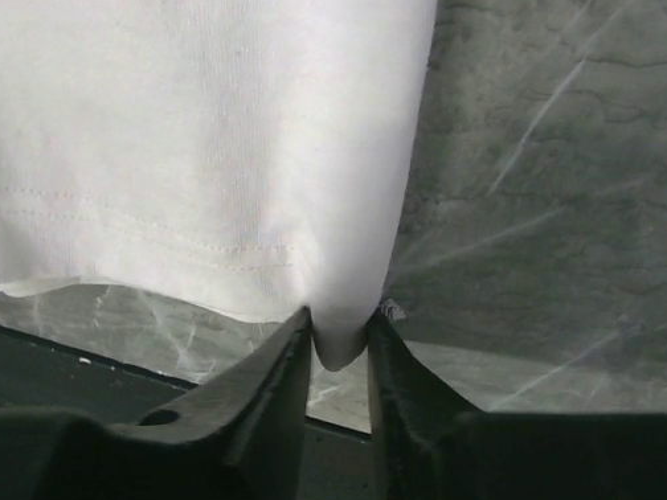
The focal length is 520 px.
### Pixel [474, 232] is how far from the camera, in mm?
118 mm.

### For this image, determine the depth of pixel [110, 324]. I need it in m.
0.199 m.

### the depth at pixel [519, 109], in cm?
9.6 cm.

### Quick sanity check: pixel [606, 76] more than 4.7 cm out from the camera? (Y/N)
Y.

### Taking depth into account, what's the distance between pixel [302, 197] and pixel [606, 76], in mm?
63 mm.

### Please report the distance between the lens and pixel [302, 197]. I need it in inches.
4.6 in.

